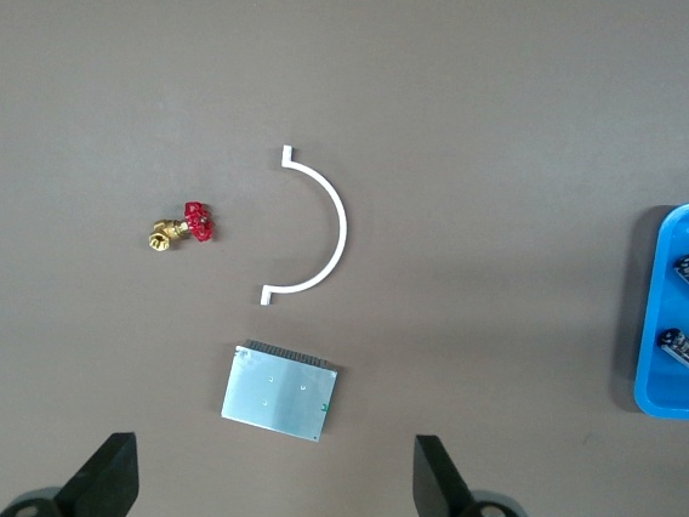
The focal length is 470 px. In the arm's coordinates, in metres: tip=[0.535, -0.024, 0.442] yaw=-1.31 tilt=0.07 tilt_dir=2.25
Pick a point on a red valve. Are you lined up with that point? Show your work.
Red valve: at (197, 214)
Where the gripper would land: (318, 291)
Offset right in the image: about -0.142 m
Offset up in the image: about 0.100 m
Image right, in the arm's axes = (cos(yaw), sin(yaw)) = (cos(-1.31), sin(-1.31)) = (0.258, -0.966)
Image up, in the arm's axes = (-sin(yaw), cos(yaw)) = (0.966, 0.258)
Move = offset right * image right + offset up * image up = -0.142 * (0.258, -0.966) + 0.100 * (0.966, 0.258) = (0.060, 0.163) m
Target = tip + move = (0.535, -0.024) + (0.060, 0.163) = (0.595, 0.139) m
Length of the move = sqrt(0.060^2 + 0.163^2) = 0.174 m
Lined up (within 0.02 m)? 0.174 >= 0.02, so no
